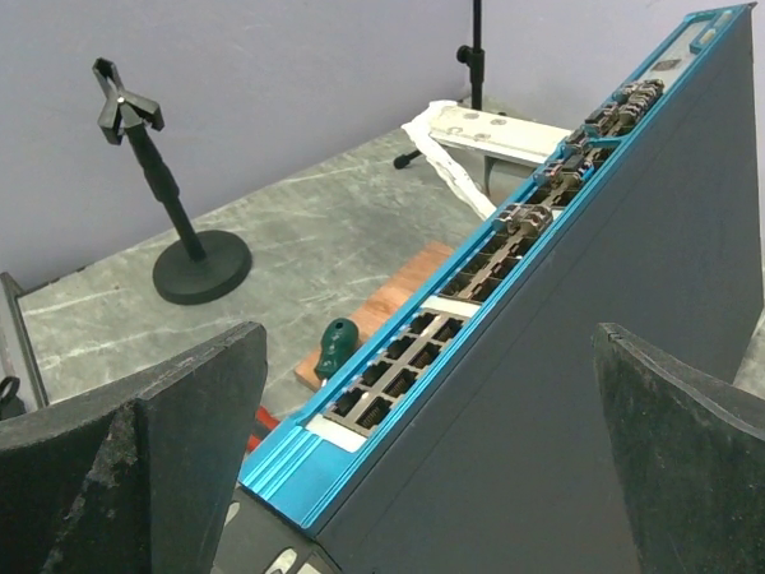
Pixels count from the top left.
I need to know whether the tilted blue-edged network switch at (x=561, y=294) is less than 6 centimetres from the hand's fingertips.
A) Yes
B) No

B

